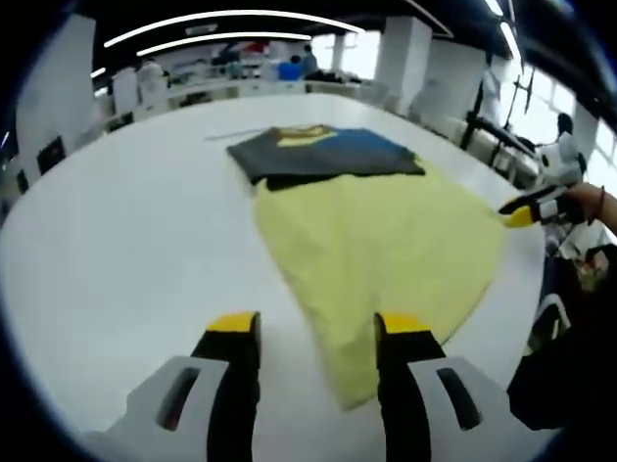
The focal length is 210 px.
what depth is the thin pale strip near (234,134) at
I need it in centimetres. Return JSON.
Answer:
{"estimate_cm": 38.4}
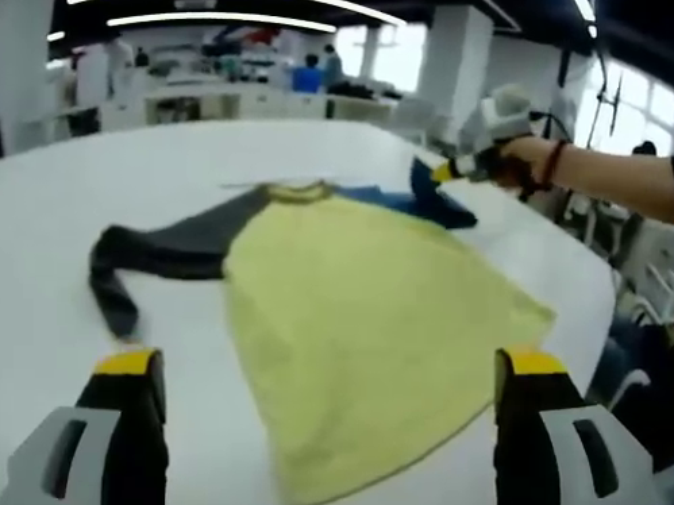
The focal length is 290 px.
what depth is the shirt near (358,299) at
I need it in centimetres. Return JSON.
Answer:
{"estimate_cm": 29.4}
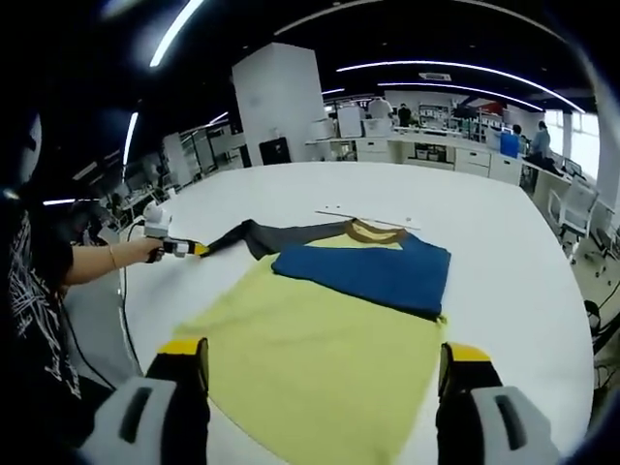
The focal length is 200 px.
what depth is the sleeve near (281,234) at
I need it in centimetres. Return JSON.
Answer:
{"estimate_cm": 48.3}
